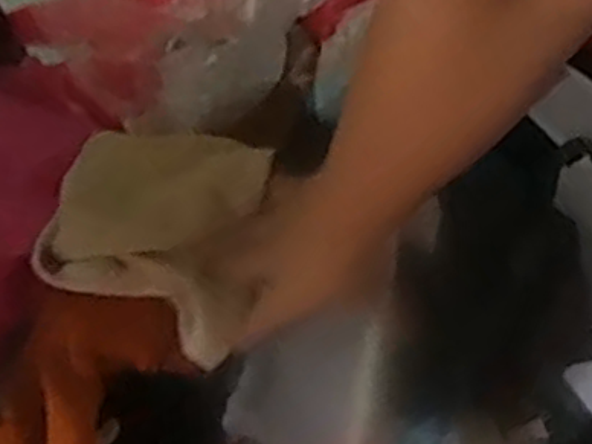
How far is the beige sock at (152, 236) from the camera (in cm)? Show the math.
Edge pixels: (272, 149), (184, 354)
Physical size ≈ 15.5 cm
Size in the image = √((272 - 184)² + (354 - 149)²) = 223 px
Focal length ≈ 870 px
Distance = focal length · physical size / size in the image = 870 · 15.5 / 223 = 60.5 cm
